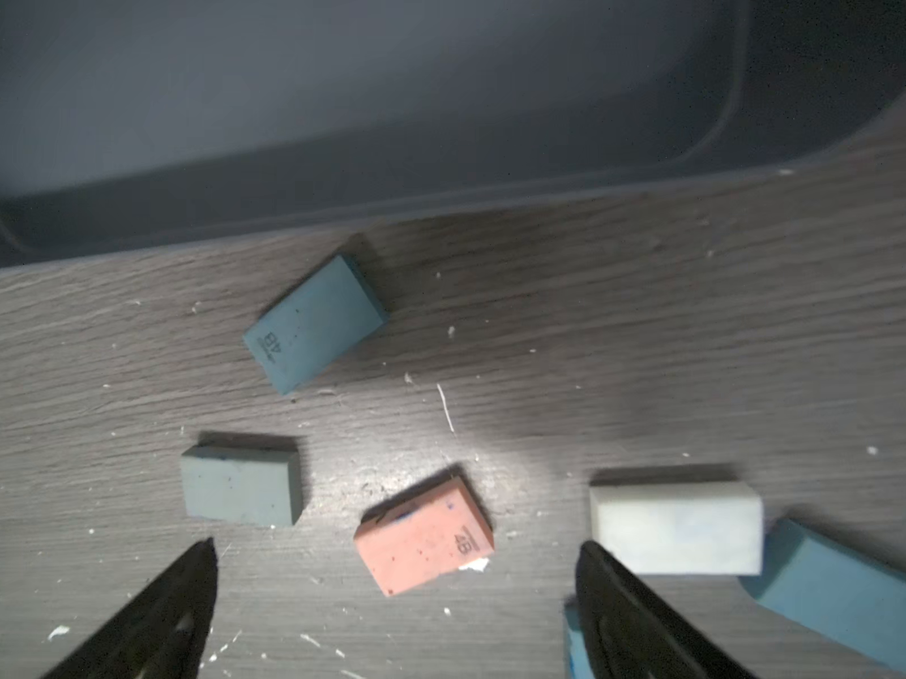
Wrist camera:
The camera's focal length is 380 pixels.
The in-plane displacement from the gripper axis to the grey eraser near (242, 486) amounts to 6.2 centimetres to the left and 2.2 centimetres down.
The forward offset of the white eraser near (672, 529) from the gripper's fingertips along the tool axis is 1.9 centimetres.
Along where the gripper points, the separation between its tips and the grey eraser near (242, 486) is 4.3 centimetres.
